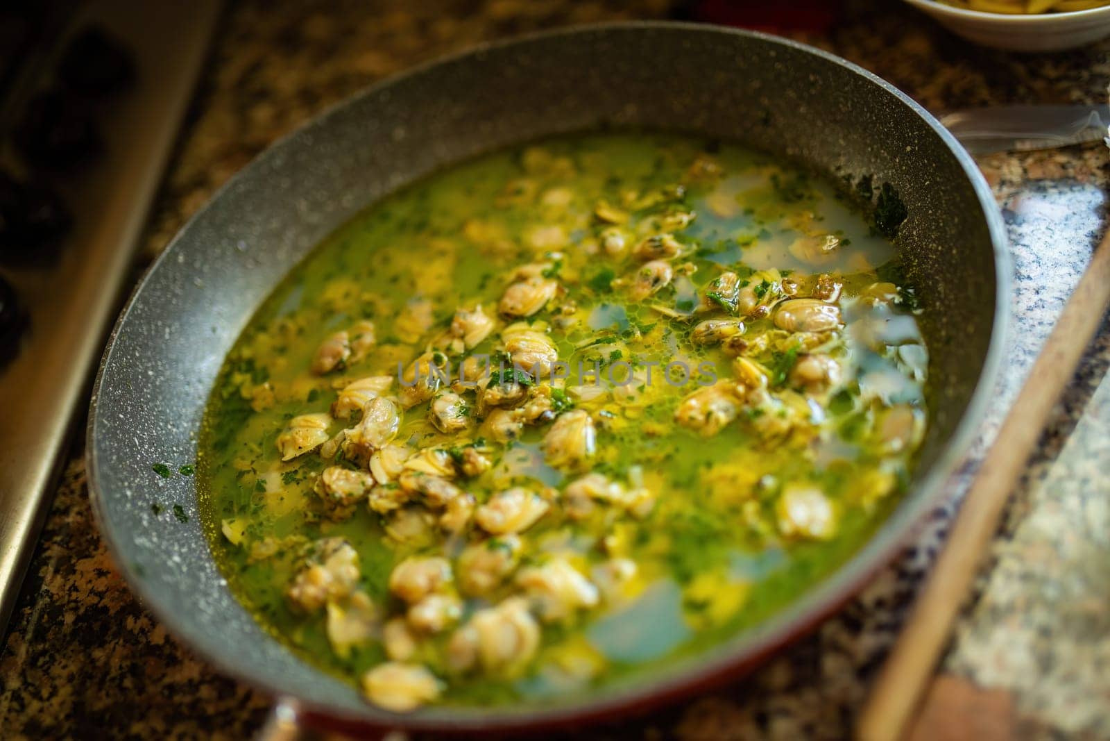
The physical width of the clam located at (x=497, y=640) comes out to 2.1 centimetres.
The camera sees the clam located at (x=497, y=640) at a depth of 36.1 centimetres.
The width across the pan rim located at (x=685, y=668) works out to 23.6 centimetres.
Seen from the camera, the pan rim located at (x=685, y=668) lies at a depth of 32.1 centimetres.
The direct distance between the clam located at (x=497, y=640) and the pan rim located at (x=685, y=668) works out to 6.4 centimetres.
